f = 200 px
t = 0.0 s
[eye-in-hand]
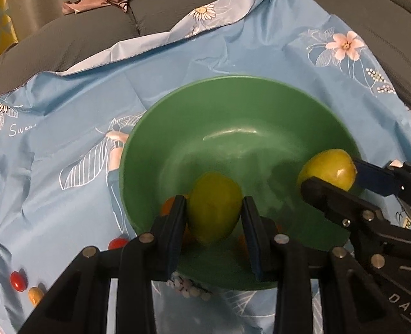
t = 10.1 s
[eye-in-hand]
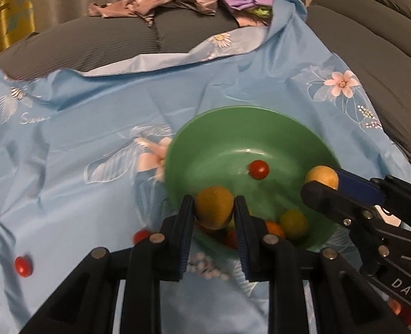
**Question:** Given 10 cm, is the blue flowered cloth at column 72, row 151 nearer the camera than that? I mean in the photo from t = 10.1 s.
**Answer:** No.

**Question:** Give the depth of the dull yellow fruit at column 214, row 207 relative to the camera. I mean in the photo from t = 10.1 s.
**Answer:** Approx. 10.8 cm.

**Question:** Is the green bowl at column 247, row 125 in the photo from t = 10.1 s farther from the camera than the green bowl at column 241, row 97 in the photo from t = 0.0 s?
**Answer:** Yes.

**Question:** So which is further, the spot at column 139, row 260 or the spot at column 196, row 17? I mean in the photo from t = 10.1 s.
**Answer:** The spot at column 196, row 17.

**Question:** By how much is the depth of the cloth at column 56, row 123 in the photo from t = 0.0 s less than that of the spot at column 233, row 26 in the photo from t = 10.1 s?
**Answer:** 19.6 cm.

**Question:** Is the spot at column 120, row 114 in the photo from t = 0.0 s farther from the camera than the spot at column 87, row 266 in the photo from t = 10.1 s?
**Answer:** Yes.

